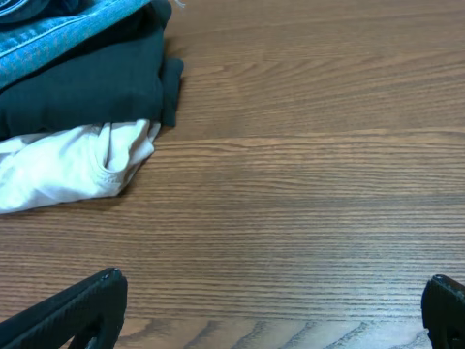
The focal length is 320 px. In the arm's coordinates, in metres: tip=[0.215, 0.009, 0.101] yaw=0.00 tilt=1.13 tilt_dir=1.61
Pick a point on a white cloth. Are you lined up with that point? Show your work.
White cloth: at (36, 170)
Where the gripper would land if lowered straight down: below the image
Error right in the image ≈ -0.198 m
Error up in the image ≈ 0.123 m
Image right, in the arm's axes = (cos(yaw), sin(yaw)) = (cos(0.00), sin(0.00)) = (1.000, 0.000)
Image up, in the arm's axes = (-sin(yaw), cos(yaw)) = (0.000, 1.000)
Move = error right × image right + error up × image up = -0.198 × (1.000, 0.000) + 0.123 × (0.000, 1.000) = (-0.198, 0.123) m
Target = tip + move = (0.215, 0.009) + (-0.198, 0.123) = (0.017, 0.132) m
Length of the move = √((-0.198)² + 0.123²) = 0.233 m
Lined up (within 0.02 m)? 0.233 ≥ 0.02, so no
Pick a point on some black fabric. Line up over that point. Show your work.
Black fabric: at (113, 83)
Where the gripper would land if lowered straight down: below the image
Error right in the image ≈ -0.145 m
Error up in the image ≈ 0.194 m
Image right, in the arm's axes = (cos(yaw), sin(yaw)) = (cos(0.00), sin(0.00)) = (1.000, 0.000)
Image up, in the arm's axes = (-sin(yaw), cos(yaw)) = (0.000, 1.000)
Move = error right × image right + error up × image up = -0.145 × (1.000, 0.000) + 0.194 × (0.000, 1.000) = (-0.145, 0.194) m
Target = tip + move = (0.215, 0.009) + (-0.145, 0.194) = (0.070, 0.203) m
Length of the move = √((-0.145)² + 0.194²) = 0.242 m
Lined up already (within 0.02 m)? 0.242 ≥ 0.02, so no
